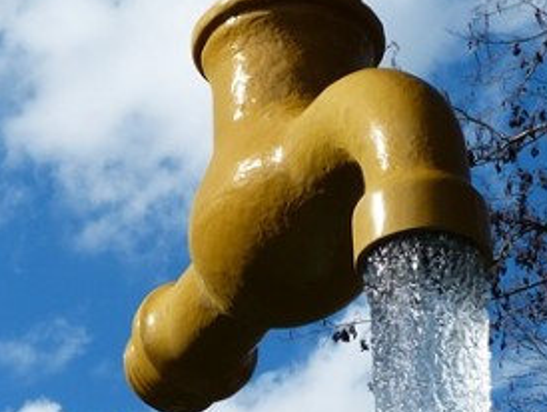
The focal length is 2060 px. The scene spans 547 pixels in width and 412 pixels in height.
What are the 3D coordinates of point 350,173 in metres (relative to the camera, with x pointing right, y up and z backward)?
(0.08, 0.03, -2.16)

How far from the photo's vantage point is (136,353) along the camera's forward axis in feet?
8.28

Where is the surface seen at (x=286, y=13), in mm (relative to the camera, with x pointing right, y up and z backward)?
(15, 224, -2394)

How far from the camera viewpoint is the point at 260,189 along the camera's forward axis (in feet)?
7.26

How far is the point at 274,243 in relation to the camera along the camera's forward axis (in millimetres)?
2206

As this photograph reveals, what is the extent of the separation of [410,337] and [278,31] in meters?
0.60

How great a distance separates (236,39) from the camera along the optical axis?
95.2 inches

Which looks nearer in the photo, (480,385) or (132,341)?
(480,385)

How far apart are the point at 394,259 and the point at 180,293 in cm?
51

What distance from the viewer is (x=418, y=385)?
1886 millimetres

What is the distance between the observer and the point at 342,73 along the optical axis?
2.42 meters

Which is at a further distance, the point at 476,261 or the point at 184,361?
the point at 184,361

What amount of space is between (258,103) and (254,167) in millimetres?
147

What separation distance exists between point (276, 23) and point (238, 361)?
406 mm

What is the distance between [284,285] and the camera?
7.31 feet

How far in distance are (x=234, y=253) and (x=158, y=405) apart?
16.0 inches

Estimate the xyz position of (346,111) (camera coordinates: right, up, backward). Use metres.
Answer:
(0.08, 0.10, -2.13)

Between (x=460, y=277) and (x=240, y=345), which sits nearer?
(x=460, y=277)

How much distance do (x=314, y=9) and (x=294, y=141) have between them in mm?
253

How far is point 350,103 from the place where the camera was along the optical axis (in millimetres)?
2124

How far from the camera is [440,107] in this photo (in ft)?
6.82
